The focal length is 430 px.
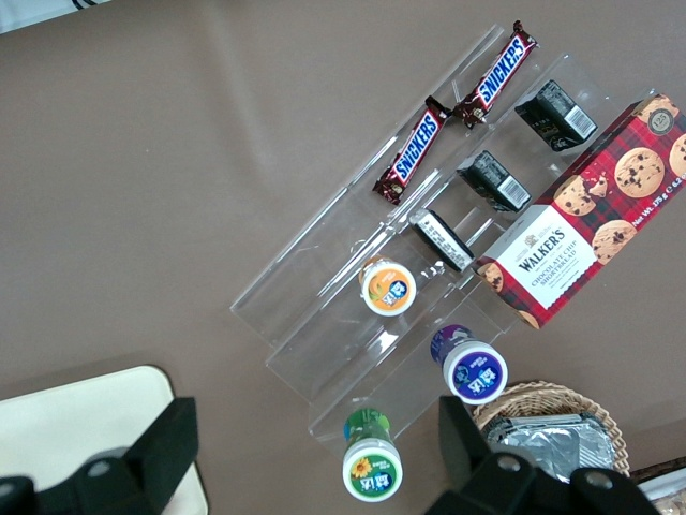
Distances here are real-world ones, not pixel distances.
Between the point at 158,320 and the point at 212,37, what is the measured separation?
382mm

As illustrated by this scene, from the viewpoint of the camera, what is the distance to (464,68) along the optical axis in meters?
0.564

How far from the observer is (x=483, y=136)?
1.827 ft

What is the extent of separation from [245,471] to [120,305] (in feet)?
0.956

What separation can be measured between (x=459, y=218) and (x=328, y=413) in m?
0.313

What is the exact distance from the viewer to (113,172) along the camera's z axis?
0.562 meters

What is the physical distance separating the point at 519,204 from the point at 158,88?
0.469m

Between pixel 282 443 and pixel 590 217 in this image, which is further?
pixel 282 443

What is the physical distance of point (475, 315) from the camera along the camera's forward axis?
0.566m

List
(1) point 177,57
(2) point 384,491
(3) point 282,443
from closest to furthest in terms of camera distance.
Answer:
(2) point 384,491, (1) point 177,57, (3) point 282,443

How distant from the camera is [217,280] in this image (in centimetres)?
58.0

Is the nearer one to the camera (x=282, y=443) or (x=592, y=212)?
(x=592, y=212)

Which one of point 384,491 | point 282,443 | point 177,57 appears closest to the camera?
point 384,491

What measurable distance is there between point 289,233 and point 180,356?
0.229 m

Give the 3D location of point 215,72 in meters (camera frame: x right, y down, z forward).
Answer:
(-0.174, -0.238, 0.558)

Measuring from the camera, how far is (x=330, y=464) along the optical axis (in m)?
0.610

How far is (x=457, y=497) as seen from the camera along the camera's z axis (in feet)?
0.293

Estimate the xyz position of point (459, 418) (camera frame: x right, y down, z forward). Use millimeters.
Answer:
(31, 47, 121)

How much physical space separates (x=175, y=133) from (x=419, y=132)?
0.318 metres

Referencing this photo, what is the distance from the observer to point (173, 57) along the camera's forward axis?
55.4 centimetres

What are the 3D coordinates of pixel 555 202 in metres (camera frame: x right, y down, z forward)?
(0.196, -0.050, 0.406)

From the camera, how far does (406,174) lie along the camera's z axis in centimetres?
51.4

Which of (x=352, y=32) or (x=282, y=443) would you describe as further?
(x=282, y=443)
